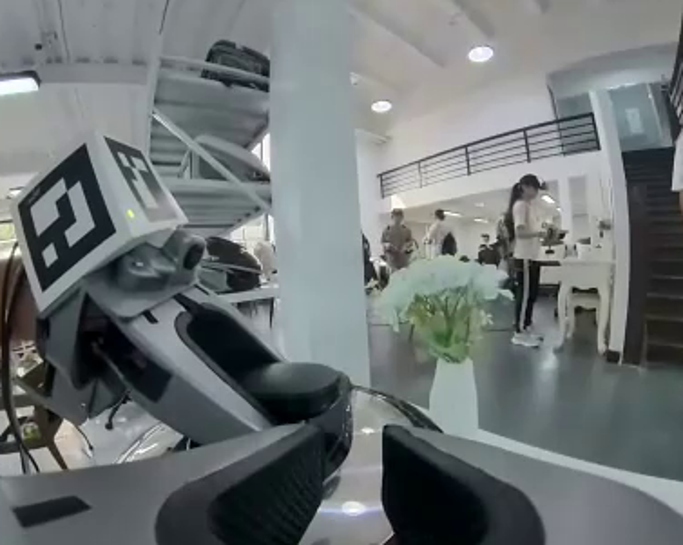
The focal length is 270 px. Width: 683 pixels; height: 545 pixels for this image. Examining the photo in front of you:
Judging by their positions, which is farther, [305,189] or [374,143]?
[374,143]

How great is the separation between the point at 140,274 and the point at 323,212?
32.56 inches

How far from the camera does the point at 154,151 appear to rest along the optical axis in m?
1.370

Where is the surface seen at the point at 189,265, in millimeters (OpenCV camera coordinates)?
(-98, -6, 166)

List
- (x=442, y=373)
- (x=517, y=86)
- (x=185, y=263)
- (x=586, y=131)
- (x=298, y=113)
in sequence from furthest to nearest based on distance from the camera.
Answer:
(x=517, y=86)
(x=586, y=131)
(x=298, y=113)
(x=442, y=373)
(x=185, y=263)

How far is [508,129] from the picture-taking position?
5.361 m

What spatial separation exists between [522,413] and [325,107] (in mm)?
1819

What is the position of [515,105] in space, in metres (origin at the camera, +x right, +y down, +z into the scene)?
(3.919, -3.898, 5.161)

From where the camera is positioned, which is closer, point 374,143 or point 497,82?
point 497,82

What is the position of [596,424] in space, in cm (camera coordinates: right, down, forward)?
(132.2, 76.8, 96.7)

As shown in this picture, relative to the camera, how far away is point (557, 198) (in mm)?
4671

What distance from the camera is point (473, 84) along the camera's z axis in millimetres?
5701

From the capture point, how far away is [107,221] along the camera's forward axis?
0.330 feet

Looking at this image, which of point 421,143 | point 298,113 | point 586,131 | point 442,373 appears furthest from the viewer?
point 421,143

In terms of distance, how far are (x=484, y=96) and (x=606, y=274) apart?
236.74 inches

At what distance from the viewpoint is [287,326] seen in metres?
0.967

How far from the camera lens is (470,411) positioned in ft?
1.067

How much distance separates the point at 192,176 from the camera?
1.006 m

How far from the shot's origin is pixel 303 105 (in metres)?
0.889

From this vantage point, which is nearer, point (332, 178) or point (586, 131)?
point (332, 178)

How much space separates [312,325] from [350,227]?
36.8 cm

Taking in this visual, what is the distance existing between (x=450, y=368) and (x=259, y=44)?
2390 mm

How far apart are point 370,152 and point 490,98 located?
349.1cm
